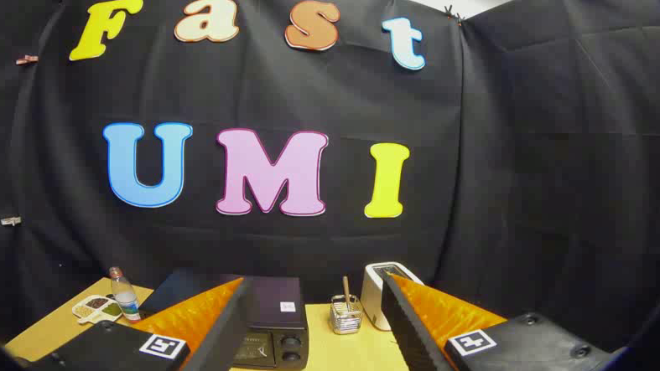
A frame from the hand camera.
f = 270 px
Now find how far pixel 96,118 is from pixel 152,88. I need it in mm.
262 mm
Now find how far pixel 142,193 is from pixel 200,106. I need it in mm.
388 mm
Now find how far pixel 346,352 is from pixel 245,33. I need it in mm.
1195 mm
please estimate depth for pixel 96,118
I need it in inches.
26 in
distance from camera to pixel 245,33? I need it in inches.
30 in
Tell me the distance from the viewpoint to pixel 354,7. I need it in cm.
87 cm
